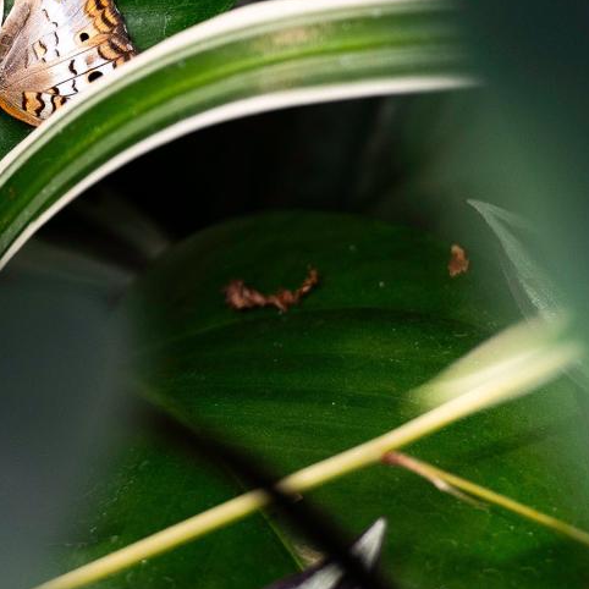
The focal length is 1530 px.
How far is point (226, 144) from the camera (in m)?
0.301
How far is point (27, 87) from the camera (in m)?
0.251
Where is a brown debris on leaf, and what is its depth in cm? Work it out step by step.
Position in the image: (260, 299)
Opposite edges: (224, 299), (317, 284)
Apparent size = sqrt((317 - 224)^2 + (299 - 284)^2) = 94 px
Physical size: about 1.5 cm
Depth = focal length * physical size / apparent size = 1530 * 1.5 / 94 = 24.4 cm
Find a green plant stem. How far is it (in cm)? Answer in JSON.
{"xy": [304, 475], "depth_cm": 22.1}
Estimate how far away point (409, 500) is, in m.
0.218
